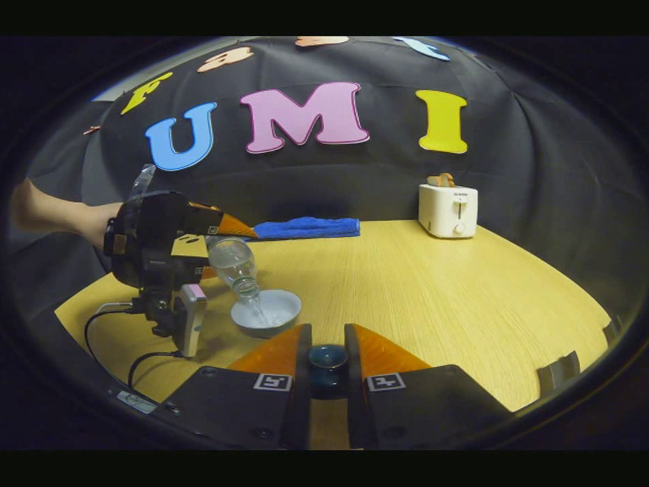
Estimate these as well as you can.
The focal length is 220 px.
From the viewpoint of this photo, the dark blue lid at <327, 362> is 9.5 cm away.
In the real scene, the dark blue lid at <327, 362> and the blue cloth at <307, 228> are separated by 59.0 cm, point to point.
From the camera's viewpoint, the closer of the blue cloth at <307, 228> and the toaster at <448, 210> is the toaster.
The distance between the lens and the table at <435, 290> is 31.4 cm.
